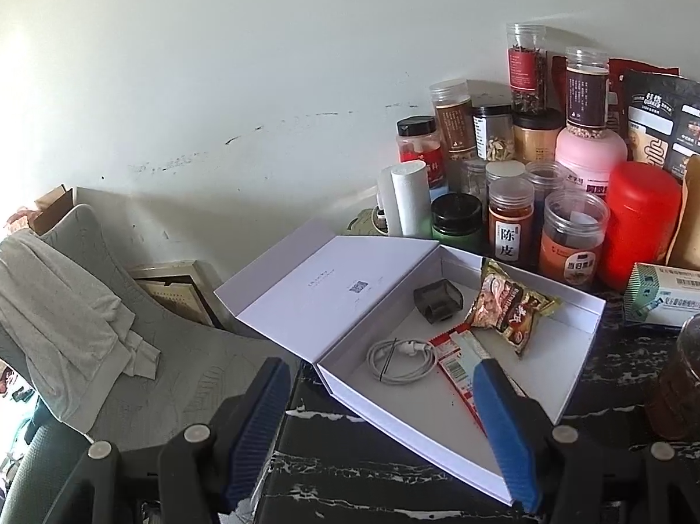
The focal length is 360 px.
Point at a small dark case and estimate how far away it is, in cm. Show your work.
Pixel: (438, 296)
Edge pixels: (417, 309), (461, 292)
Apparent span = √((461 − 417)² + (309 − 292)²) = 47 px
True span ≈ 5.7 cm
Distance from the camera = focal length × true span ÷ apparent span = 360 × 5.7 ÷ 47 = 43.7 cm
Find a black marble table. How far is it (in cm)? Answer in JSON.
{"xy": [364, 501], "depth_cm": 29.0}
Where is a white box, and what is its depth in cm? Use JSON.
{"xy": [552, 367], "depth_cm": 35.8}
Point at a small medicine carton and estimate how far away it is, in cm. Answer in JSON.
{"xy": [671, 295], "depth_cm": 31.6}
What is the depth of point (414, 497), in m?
0.29
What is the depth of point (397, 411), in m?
0.36
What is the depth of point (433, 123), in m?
0.53
